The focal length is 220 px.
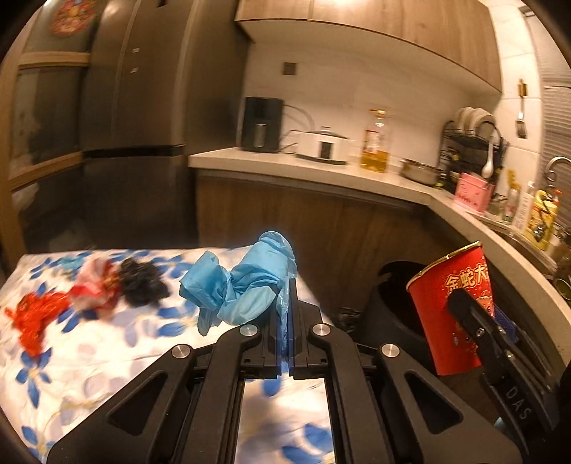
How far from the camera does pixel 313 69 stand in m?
1.06

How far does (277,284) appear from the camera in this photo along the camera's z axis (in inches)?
4.41

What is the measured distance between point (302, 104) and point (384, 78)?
56.2 cm

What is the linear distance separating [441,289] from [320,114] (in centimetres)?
129.5

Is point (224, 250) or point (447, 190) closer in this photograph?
point (224, 250)

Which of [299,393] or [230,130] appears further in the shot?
[230,130]

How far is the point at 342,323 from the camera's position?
813 millimetres

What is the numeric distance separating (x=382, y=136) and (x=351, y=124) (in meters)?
0.26

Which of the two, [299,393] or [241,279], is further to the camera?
[299,393]

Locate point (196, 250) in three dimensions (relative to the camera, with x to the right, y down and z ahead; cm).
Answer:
(-20.9, 4.1, 49.5)

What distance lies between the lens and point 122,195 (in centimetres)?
80.1

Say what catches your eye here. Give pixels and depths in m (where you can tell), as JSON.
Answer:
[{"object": "crumpled blue plastic glove", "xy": [246, 286], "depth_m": 0.113}, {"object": "pink-and-red wrapper", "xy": [95, 286]}, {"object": "table", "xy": [107, 361]}, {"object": "black crumpled wad", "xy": [143, 284], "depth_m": 0.278}]

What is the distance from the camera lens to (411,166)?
103.2cm

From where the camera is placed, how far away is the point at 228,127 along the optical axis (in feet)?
3.66

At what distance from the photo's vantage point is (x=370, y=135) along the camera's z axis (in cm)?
99.6

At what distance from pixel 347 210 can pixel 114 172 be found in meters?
1.04

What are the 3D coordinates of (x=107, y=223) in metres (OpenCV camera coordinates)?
(-0.932, -0.052, 0.890)

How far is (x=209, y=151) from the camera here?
964 millimetres
